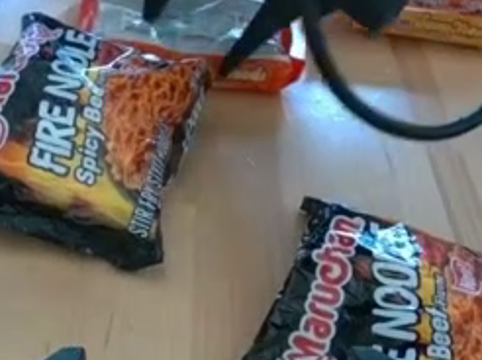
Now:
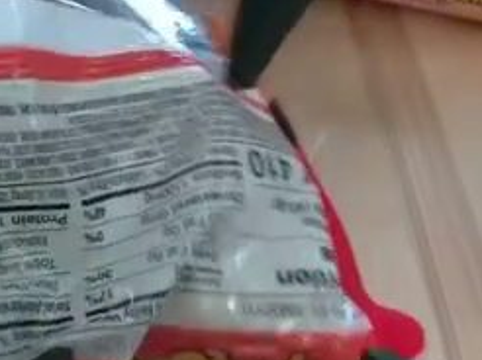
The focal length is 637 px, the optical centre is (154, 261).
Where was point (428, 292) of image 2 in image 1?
[424, 151]
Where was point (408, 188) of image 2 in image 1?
[418, 115]
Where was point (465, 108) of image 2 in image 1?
[452, 84]
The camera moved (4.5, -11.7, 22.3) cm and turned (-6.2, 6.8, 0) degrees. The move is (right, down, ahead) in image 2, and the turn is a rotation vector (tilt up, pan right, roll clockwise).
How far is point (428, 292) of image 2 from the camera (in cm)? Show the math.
Same point in image 1: (424, 151)
Lens distortion: small
With the camera's turn undone = (424, 151) rotated by (6.2, -6.8, 0) degrees = (344, 85)
Parallax in y = 85 - 292 = -207 px
Pixels from centre = 85 - 261 = -176 px
Depth = (focal length · move down - pixels from centre · move ahead) / parallax = (637 · (-11.7) - (-176) · 22.3) / (-207) = (-7452.9 - (-3924.8)) / (-207) = -3528.1 / (-207) = 17.0 cm
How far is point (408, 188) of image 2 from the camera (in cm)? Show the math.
Same point in image 1: (418, 115)
Lens distortion: small
With the camera's turn undone = (418, 115) rotated by (6.2, -6.8, 0) degrees = (340, 48)
Parallax in y = 48 - 188 = -140 px
Pixels from centre = 48 - 261 = -213 px
Depth = (focal length · move down - pixels from centre · move ahead) / parallax = (637 · (-11.7) - (-213) · 22.3) / (-140) = (-7452.9 - (-4749.9)) / (-140) = -2703 / (-140) = 19.3 cm
